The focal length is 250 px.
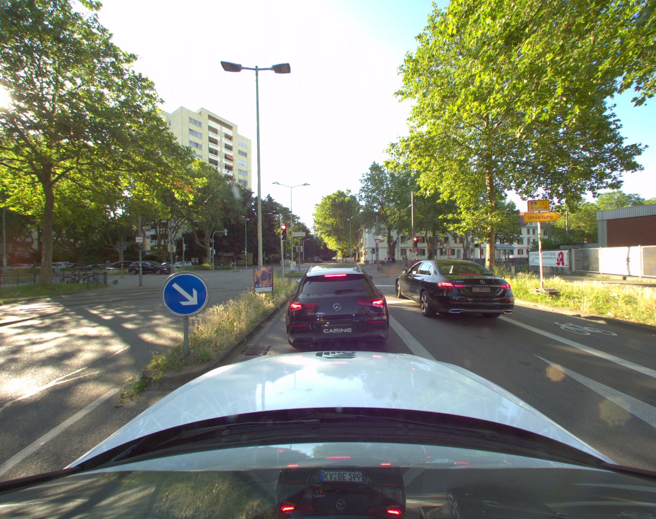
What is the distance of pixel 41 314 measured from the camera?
7705 millimetres

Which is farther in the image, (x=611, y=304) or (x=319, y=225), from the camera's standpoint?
(x=319, y=225)

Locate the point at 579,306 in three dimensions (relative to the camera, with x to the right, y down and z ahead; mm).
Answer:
(6839, 1321, 6794)

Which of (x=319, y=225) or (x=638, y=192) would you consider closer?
(x=319, y=225)

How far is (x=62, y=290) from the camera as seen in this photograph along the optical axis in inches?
522

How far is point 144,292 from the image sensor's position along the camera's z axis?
13.2m

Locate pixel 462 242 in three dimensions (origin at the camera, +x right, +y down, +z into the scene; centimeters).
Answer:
(3260, -372, 6153)

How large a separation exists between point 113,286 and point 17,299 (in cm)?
554

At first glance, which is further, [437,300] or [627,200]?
[627,200]

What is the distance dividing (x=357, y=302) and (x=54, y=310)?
11222 mm

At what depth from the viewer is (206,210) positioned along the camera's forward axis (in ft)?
124

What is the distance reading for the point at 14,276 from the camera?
66.6 ft

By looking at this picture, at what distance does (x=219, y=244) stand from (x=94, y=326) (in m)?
54.0

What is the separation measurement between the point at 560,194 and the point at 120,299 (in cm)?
2511

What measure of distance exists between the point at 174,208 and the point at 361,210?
3174 cm

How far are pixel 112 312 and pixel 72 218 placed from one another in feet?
52.1

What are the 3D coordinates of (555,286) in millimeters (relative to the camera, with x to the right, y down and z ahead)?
(8849, 1131, 9740)

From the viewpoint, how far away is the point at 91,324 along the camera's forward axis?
255 inches

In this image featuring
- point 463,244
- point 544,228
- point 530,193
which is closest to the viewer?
point 530,193

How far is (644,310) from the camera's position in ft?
19.7

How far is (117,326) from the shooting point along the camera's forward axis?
20.2ft

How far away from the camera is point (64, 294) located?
12559 mm

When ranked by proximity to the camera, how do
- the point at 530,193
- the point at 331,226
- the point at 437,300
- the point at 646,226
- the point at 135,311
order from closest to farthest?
the point at 437,300 → the point at 135,311 → the point at 530,193 → the point at 646,226 → the point at 331,226
